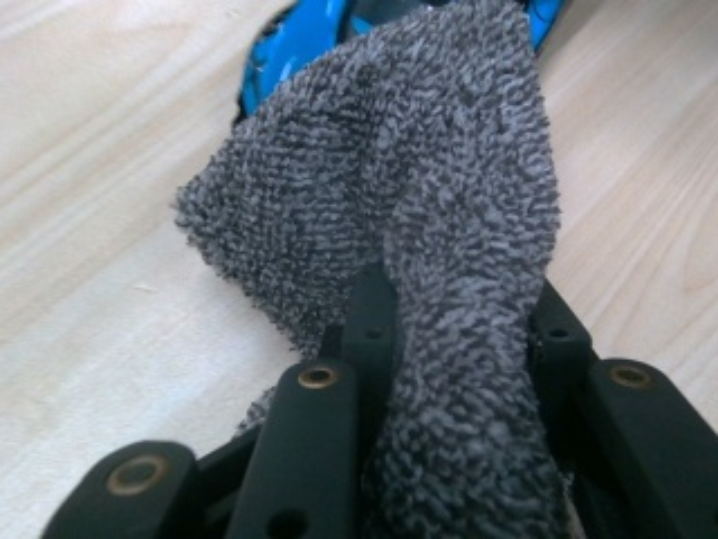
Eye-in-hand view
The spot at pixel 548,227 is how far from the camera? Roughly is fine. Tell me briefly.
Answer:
It's roughly 8 cm from the lens.
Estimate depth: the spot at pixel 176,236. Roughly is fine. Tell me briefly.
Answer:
That's 14 cm.
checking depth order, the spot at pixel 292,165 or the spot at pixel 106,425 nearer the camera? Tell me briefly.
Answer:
The spot at pixel 292,165 is closer to the camera.
